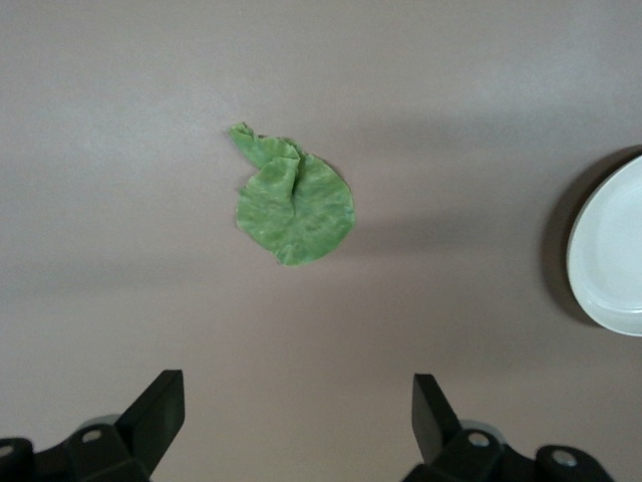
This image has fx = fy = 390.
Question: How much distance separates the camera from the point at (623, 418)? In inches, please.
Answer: I'd say 18.2 in.

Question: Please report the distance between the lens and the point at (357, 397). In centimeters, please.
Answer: It's about 44.2 cm away.

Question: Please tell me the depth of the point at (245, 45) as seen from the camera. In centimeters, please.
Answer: The point at (245, 45) sits about 33.9 cm away.

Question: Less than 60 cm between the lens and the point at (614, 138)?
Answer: Yep

